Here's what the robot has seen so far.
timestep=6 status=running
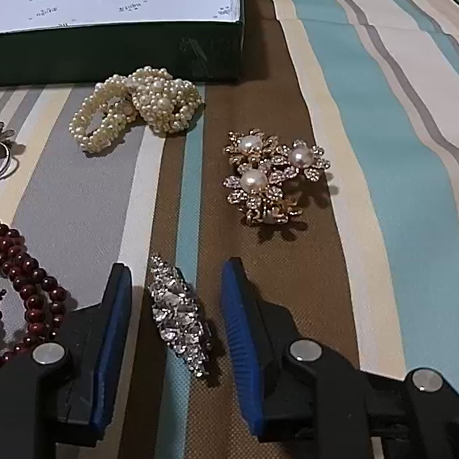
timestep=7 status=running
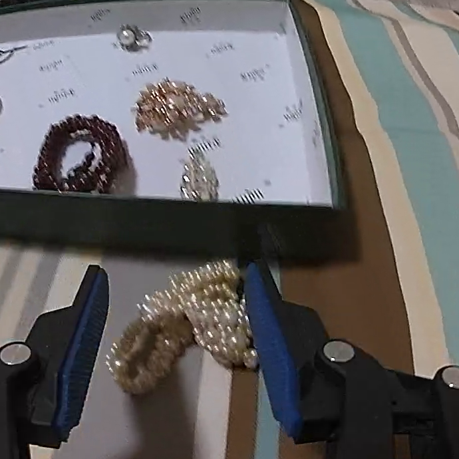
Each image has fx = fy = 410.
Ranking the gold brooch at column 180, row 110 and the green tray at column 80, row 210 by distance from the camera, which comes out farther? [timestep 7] the gold brooch
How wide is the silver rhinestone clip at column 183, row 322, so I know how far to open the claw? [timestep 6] 0.014m
